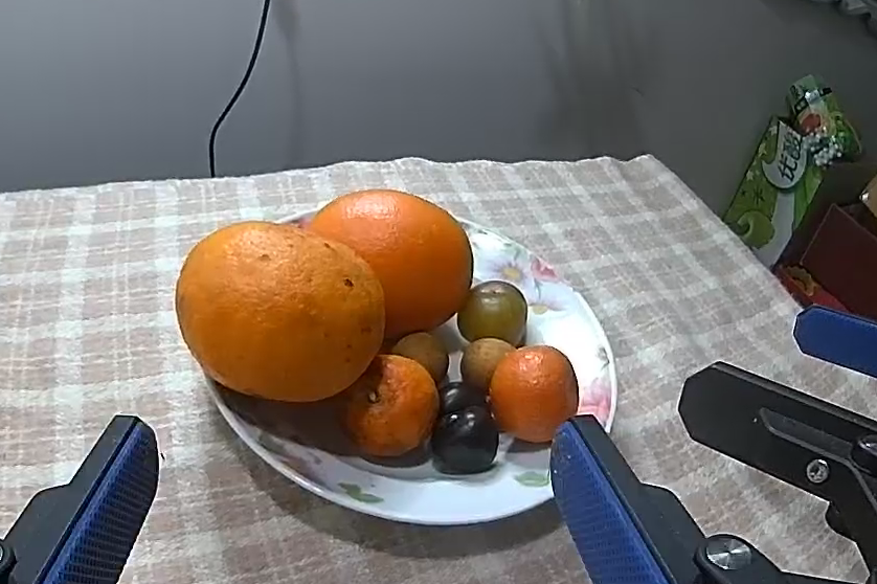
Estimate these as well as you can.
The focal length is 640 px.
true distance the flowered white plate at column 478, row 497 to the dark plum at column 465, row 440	0.02 m
